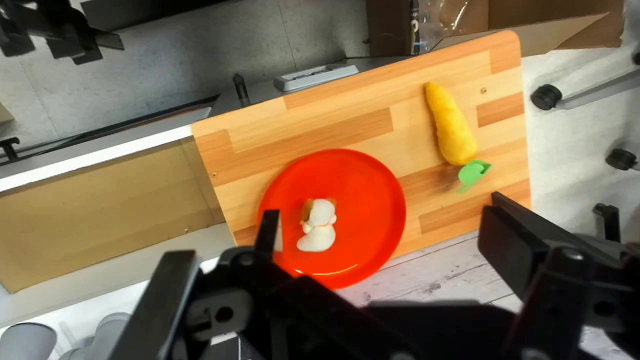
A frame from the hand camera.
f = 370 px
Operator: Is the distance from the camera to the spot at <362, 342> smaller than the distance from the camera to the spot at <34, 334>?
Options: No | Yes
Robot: Yes
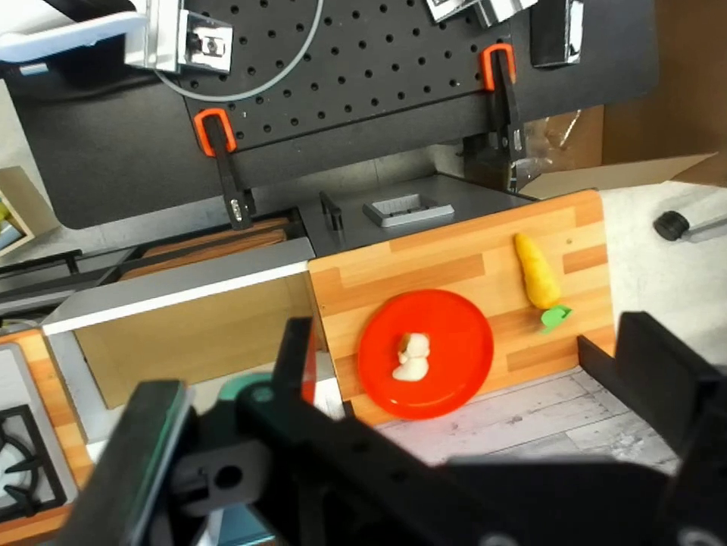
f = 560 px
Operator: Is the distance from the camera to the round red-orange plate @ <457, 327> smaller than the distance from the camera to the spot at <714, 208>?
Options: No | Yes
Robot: Yes
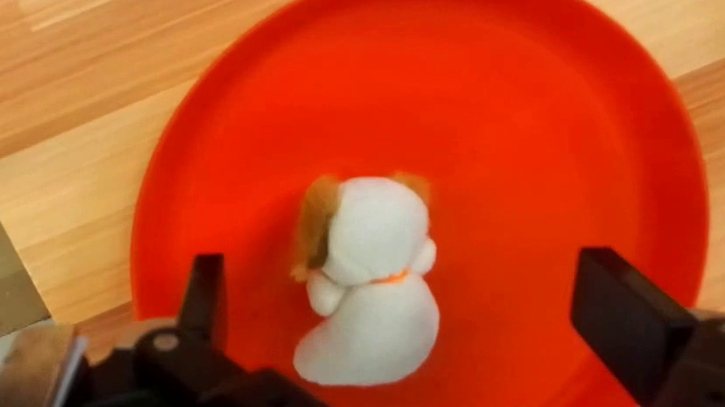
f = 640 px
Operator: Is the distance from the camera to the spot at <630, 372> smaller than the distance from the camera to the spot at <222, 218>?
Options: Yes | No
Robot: Yes
